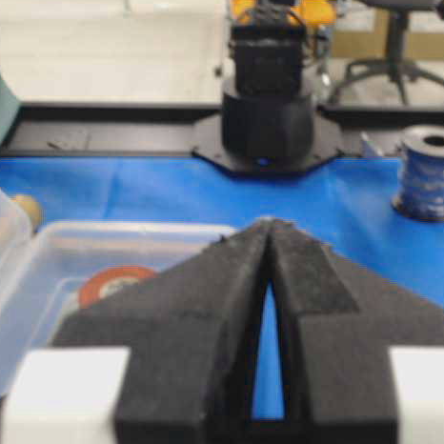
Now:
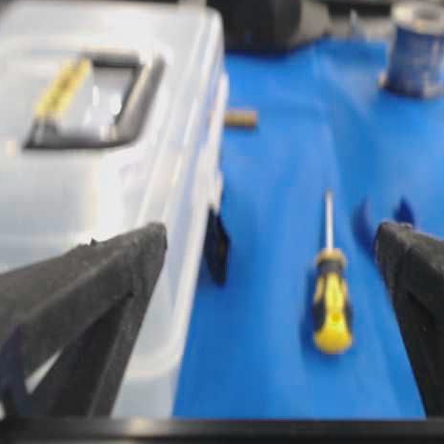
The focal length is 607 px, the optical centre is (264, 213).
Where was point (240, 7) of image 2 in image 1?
[254, 133]
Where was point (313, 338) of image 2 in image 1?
out of view
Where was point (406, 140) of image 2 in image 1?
[422, 269]
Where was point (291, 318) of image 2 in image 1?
out of view
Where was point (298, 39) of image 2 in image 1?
[311, 161]
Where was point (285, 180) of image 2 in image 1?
hidden
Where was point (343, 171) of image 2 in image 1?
hidden
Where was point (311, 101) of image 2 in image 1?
[325, 228]
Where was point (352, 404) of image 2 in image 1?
out of view
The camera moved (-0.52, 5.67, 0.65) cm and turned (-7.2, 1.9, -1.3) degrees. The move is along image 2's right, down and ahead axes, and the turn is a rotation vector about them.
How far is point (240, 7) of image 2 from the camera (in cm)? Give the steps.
In image 1: (254, 133)
Lens distortion: small
Without the rotation = (254, 133) rotated by (7.2, -1.9, 1.3) degrees = (236, 53)
Parallax in y = 53 - 7 = 46 px
Pixels from centre = 53 - 213 = -160 px
Depth = (focal length * move down - pixels from centre * move ahead) / parallax = (607 * 5.67 - (-160) * 0.65) / 46 = (3441.69 - (-104)) / 46 = 3545.69 / 46 = 77.1 cm
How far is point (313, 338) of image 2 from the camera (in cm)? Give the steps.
In image 1: out of view, so can't triangulate
Estimated depth: about 41.1 cm
